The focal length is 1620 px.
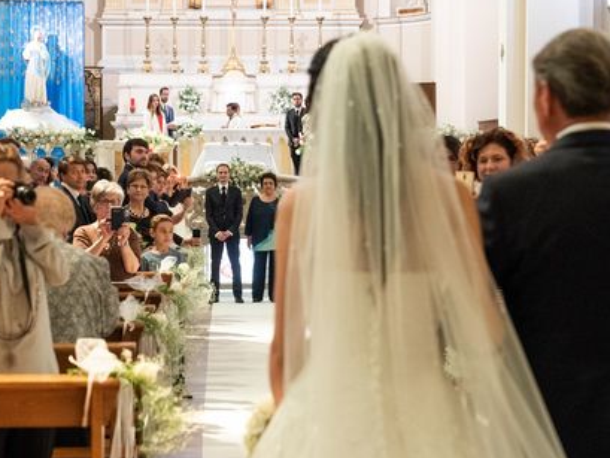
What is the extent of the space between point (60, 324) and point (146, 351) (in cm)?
154

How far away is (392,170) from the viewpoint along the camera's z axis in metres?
3.68

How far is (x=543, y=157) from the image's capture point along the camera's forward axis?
143 inches

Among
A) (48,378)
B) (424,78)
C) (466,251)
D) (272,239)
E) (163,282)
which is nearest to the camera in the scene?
(466,251)

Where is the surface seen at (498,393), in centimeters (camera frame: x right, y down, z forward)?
(44, 37, 366)

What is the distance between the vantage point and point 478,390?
146 inches

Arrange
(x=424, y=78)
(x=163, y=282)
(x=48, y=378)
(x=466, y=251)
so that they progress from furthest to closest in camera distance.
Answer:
(x=424, y=78) > (x=163, y=282) > (x=48, y=378) > (x=466, y=251)

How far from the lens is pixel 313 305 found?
375 centimetres

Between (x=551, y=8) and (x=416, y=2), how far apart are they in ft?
25.6

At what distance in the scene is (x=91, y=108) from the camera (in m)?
27.9

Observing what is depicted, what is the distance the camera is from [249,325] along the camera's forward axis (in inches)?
610

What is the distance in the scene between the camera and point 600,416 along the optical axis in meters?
3.53

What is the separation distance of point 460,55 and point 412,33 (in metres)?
2.10

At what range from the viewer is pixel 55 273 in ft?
17.8

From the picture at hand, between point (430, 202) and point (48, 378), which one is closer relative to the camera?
point (430, 202)

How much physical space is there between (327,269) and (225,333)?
11182mm

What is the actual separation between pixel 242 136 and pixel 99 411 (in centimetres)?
1975

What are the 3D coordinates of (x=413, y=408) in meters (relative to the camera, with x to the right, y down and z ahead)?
(0.25, 0.41, 3.70)

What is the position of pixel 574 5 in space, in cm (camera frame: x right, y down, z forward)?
(360, -299, 2174)

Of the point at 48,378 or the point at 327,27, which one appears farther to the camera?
the point at 327,27

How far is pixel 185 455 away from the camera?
30.1ft

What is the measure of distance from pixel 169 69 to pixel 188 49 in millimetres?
679

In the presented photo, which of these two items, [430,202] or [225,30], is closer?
[430,202]
